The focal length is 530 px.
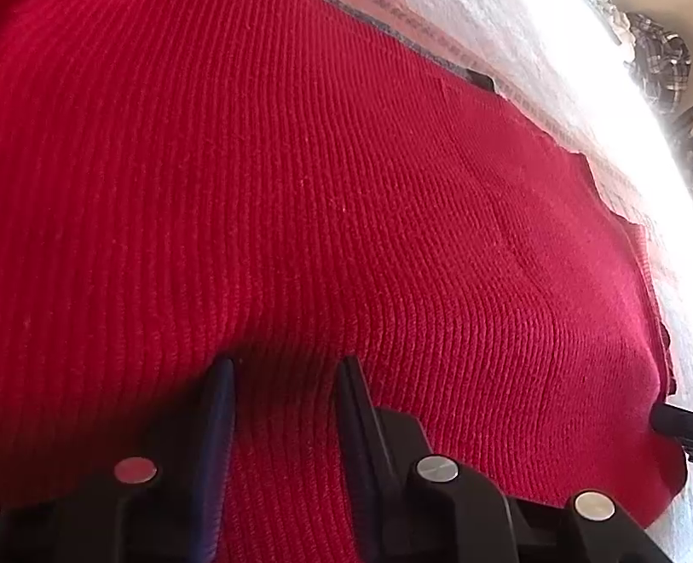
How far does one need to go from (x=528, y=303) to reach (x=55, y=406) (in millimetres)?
172

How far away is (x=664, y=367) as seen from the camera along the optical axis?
1.071 feet

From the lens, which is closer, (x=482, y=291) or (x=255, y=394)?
(x=255, y=394)

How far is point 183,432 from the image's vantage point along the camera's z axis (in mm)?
86

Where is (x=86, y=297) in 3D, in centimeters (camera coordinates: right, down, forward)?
(-5.3, 0.4, 9.9)

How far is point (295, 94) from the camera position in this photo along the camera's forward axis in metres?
0.176

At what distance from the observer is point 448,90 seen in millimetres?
269

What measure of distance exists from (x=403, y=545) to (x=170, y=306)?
7.1cm

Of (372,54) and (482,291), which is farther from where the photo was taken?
(372,54)

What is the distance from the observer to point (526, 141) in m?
0.310

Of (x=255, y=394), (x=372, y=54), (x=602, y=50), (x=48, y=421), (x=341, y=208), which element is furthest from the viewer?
(x=602, y=50)

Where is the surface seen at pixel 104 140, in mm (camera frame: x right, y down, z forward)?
(-60, -35, 117)

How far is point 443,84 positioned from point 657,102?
2434 mm

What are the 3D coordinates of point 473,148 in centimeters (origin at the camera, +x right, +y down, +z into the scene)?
(6.5, -6.5, 25.1)

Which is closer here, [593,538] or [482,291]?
[593,538]

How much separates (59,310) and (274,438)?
0.057m

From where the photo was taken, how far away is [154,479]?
72 millimetres

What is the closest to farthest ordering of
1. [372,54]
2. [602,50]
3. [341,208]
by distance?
[341,208]
[372,54]
[602,50]

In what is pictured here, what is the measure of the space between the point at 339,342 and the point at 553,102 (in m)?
0.430

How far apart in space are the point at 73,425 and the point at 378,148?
0.145 metres

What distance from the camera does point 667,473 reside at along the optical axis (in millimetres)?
287

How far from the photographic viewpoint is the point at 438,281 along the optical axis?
17.0 cm

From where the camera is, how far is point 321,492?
119mm
